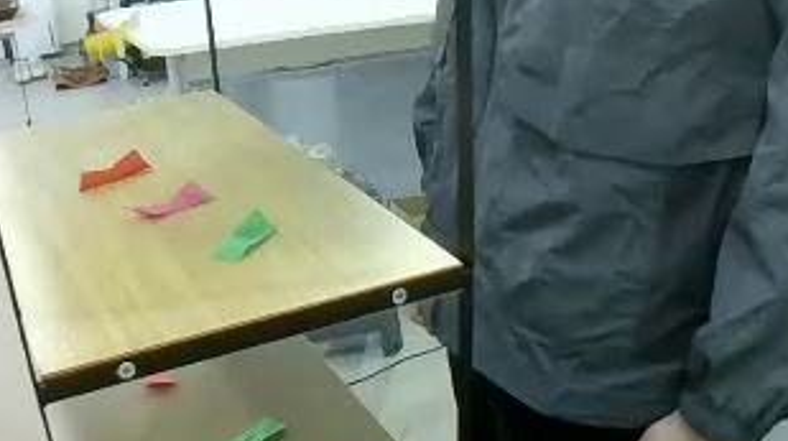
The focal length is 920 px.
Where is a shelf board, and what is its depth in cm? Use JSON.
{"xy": [110, 286], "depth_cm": 43.8}
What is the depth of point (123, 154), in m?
0.617
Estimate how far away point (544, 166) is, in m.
0.560
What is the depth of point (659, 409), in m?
0.598
